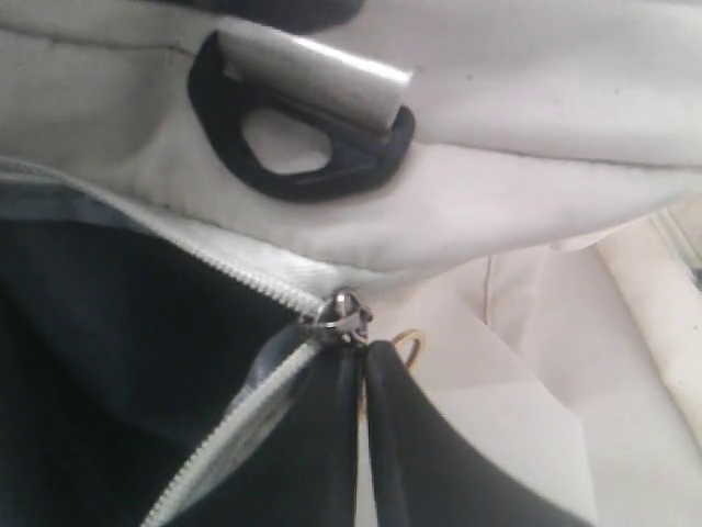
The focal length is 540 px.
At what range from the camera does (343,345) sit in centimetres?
11.2

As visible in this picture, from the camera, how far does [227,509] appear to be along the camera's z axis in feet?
0.204

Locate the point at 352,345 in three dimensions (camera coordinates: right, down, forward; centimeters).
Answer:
(0.1, 2.2, 11.3)

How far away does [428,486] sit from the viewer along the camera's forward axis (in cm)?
6.6

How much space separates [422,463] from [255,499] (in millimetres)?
22

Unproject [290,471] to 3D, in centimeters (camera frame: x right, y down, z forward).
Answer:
(-0.8, 3.0, 7.1)

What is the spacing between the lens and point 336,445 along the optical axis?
0.256 ft

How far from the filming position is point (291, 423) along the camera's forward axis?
8.4 centimetres

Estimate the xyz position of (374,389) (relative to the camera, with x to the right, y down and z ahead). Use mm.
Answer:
(4, 26, 94)

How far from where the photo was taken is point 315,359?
112 millimetres

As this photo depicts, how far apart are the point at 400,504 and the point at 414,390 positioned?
0.106 feet

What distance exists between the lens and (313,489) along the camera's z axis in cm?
6.6

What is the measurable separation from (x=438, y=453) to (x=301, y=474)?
19 millimetres

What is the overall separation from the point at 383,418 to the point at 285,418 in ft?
0.051

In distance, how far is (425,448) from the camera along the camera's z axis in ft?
0.249

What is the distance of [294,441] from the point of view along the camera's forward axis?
0.260 ft
